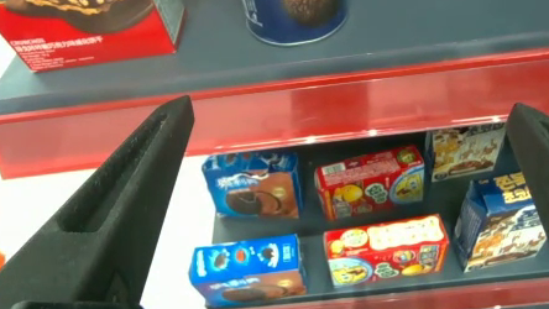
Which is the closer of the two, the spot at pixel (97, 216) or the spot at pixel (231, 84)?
Looks like the spot at pixel (97, 216).
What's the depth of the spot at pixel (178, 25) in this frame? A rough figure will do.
10 inches or so.
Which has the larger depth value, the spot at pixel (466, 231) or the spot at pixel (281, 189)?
The spot at pixel (281, 189) sits farther back.
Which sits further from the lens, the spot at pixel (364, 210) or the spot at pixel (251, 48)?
It's the spot at pixel (364, 210).
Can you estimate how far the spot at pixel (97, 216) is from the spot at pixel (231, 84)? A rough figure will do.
They're about 6 inches apart.
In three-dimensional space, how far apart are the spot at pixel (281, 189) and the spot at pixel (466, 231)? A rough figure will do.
About 9 inches, straight-line.
